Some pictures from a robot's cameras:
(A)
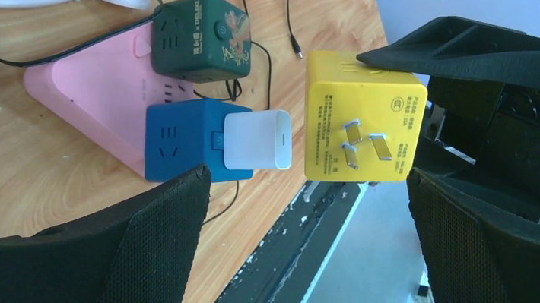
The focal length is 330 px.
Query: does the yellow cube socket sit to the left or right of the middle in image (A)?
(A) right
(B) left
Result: A
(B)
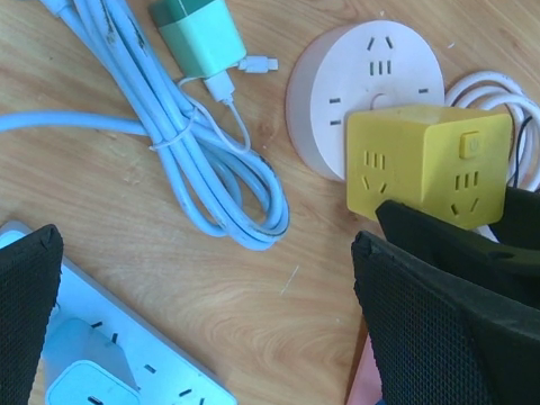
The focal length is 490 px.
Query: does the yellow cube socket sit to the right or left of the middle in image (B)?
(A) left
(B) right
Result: B
